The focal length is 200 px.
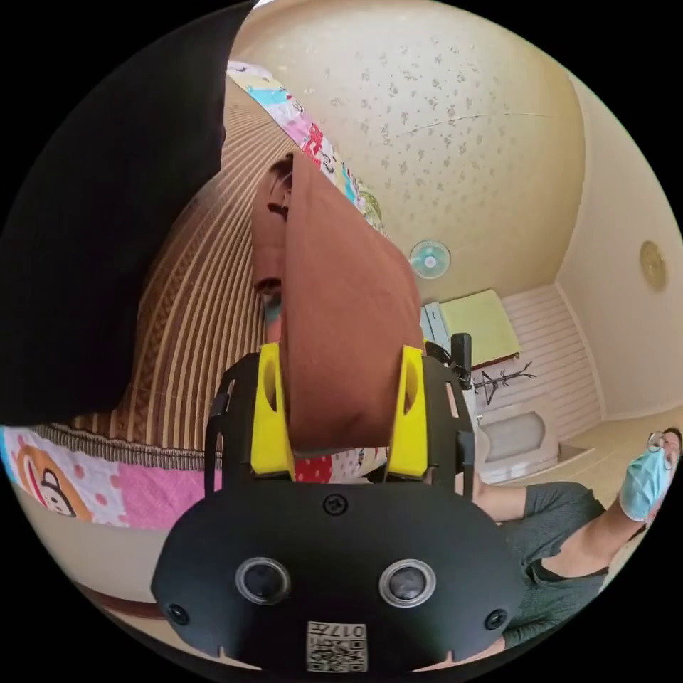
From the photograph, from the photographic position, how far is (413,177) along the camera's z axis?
147.4cm

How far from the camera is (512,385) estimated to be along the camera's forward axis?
2.775 meters

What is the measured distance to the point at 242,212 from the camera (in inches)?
10.87

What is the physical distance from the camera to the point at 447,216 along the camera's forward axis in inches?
72.93

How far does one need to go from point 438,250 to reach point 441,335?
1.619 metres

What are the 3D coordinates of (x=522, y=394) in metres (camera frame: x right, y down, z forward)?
(3.124, 0.794, 2.641)

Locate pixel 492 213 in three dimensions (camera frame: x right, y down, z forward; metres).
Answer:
(1.825, -1.673, 1.722)

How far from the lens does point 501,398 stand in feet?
9.221

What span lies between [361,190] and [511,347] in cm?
325.0

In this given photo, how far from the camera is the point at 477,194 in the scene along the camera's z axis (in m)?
1.543

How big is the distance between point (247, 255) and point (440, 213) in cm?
243.4

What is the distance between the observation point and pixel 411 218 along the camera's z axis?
1.906m

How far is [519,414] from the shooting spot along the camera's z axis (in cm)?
256.1

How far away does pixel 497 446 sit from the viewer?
2591mm

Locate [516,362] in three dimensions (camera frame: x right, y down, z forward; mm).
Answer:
(3136, 239, 2851)

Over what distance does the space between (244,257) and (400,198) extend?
7.034ft

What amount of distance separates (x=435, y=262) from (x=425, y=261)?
114 millimetres
